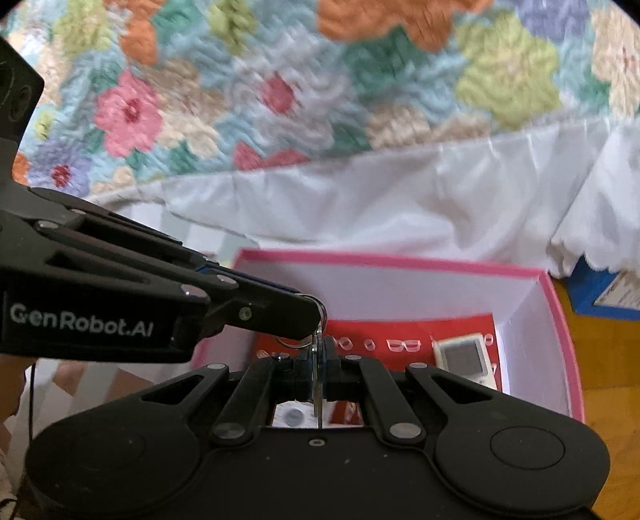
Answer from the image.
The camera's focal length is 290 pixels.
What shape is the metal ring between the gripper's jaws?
The metal ring is round, like a circle.

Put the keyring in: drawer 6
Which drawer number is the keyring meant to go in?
The keyring is meant to go in drawer 6.

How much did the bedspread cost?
Can't tell from a photo.

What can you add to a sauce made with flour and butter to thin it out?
A splash of milk or stock.

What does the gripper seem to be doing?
It seems to be holding a metal ring with something hanging from it over an open box.

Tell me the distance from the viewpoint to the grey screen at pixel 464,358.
24.5 cm

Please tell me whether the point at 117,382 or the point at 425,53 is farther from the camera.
the point at 117,382

